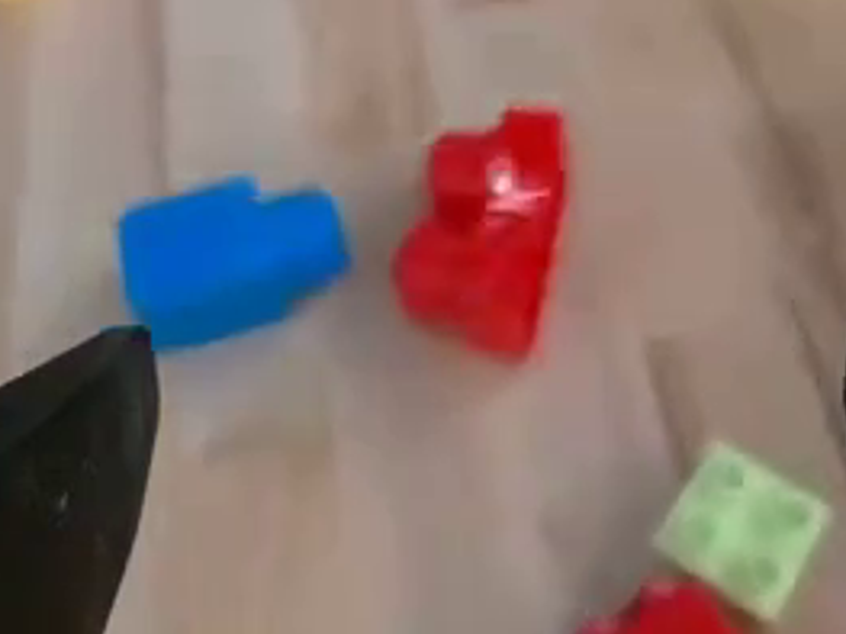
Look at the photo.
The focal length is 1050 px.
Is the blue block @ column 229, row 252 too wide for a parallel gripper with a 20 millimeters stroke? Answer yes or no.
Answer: yes
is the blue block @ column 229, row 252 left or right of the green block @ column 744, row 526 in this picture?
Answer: left
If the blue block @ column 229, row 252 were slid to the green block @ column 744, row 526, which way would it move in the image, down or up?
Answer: down
